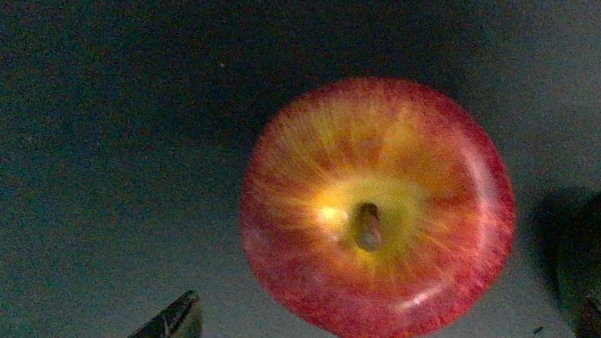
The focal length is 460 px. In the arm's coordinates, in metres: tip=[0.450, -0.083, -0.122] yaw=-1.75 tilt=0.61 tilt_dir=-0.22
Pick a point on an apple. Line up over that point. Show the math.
Apple: pixel (378, 214)
Going straight down, the gripper lands at: (381, 303)
Offset right in the picture ≈ -0.001 m
Offset up in the picture ≈ 0.022 m
Picture right, in the arm's axes = (cos(yaw), sin(yaw)) = (cos(-1.75), sin(-1.75)) = (-0.178, -0.984)
Picture up, in the arm's axes = (-sin(yaw), cos(yaw)) = (0.984, -0.178)
Move = offset right × picture right + offset up × picture up = -0.001 × (-0.178, -0.984) + 0.022 × (0.984, -0.178) = (0.022, -0.003) m
New position = tip + move = (0.450, -0.083) + (0.022, -0.003) = (0.472, -0.086) m
Distance to move = √(0.022² + (-0.003)²) = 0.022 m
Lined up already (within 0.02 m)? 0.022 ≥ 0.02, so no
